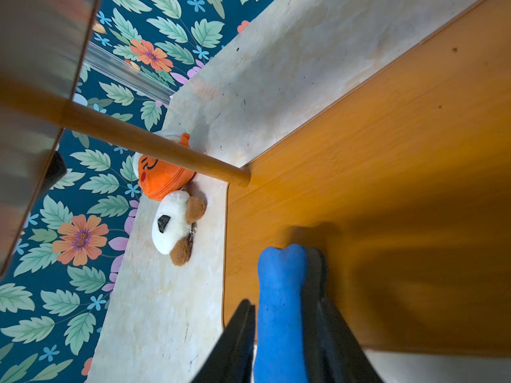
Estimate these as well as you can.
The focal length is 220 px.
The forward distance from the fingertips along the gripper's axis to the orange plush at (160, 177) is 196 millimetres.
The orange plush at (160, 177) lies to the gripper's left.
